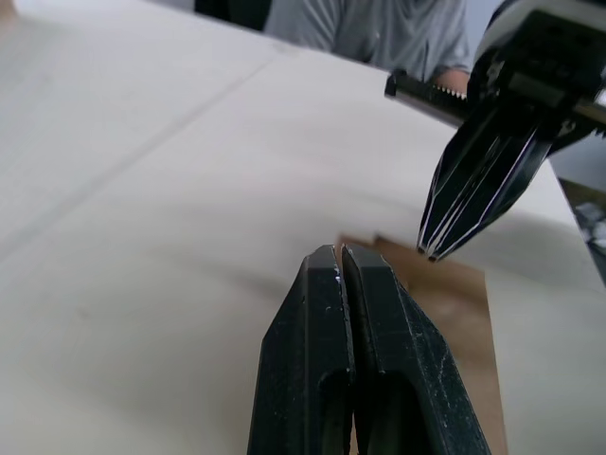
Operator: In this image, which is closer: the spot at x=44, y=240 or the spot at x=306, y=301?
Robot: The spot at x=306, y=301.
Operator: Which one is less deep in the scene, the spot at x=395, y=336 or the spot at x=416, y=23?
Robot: The spot at x=395, y=336.
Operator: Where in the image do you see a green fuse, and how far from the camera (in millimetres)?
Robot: I can't see the green fuse here.
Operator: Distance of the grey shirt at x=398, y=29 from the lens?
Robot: Approx. 845 mm.
